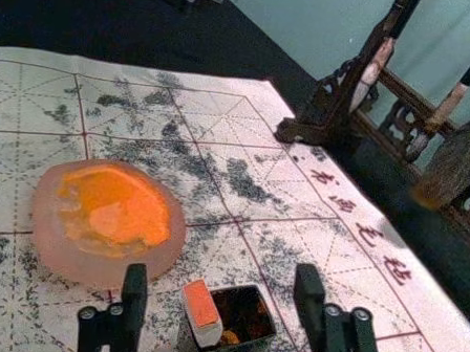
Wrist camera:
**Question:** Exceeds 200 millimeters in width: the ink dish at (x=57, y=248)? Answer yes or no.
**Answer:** No.

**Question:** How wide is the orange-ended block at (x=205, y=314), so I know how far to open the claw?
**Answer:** 11 millimeters.

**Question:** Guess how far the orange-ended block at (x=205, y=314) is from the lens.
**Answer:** 152 millimeters.

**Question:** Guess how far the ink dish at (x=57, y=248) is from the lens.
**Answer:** 225 millimeters.

